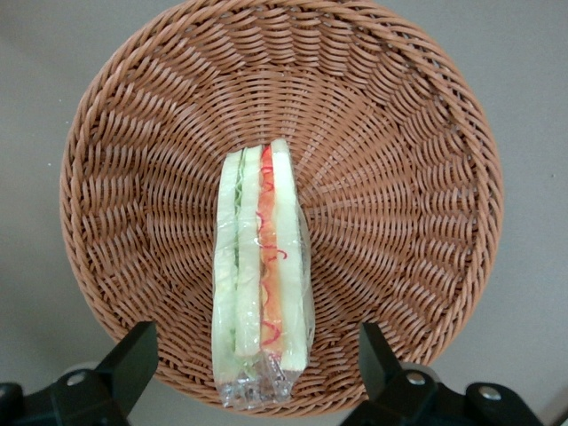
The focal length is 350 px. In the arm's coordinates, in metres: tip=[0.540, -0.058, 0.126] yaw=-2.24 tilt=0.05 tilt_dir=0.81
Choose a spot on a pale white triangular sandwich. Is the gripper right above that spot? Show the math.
Pale white triangular sandwich: at (262, 274)
Where the gripper would land: (263, 317)
Error right in the image ≈ -0.002 m
Error up in the image ≈ 0.017 m
Image right, in the arm's axes = (cos(yaw), sin(yaw)) = (cos(-2.24), sin(-2.24)) = (-0.620, -0.784)
Image up, in the arm's axes = (-sin(yaw), cos(yaw)) = (0.784, -0.620)
Move = error right × image right + error up × image up = -0.002 × (-0.620, -0.784) + 0.017 × (0.784, -0.620) = (0.015, -0.009) m
New position = tip + move = (0.540, -0.058) + (0.015, -0.009) = (0.555, -0.067) m
Distance to move = √(0.015² + (-0.009)²) = 0.017 m
Lined up (within 0.02 m)? 0.017 < 0.02, so yes
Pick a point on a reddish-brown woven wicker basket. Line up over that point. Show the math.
Reddish-brown woven wicker basket: at (400, 177)
Where the gripper would land: (263, 317)
Error right in the image ≈ 0.094 m
Error up in the image ≈ 0.065 m
Image right, in the arm's axes = (cos(yaw), sin(yaw)) = (cos(-2.24), sin(-2.24)) = (-0.620, -0.784)
Image up, in the arm's axes = (-sin(yaw), cos(yaw)) = (0.784, -0.620)
Move = error right × image right + error up × image up = 0.094 × (-0.620, -0.784) + 0.065 × (0.784, -0.620) = (-0.007, -0.114) m
New position = tip + move = (0.540, -0.058) + (-0.007, -0.114) = (0.533, -0.172) m
Distance to move = √((-0.007)² + (-0.114)²) = 0.114 m
Lined up before the move (within 0.02 m)? 0.114 ≥ 0.02, so no
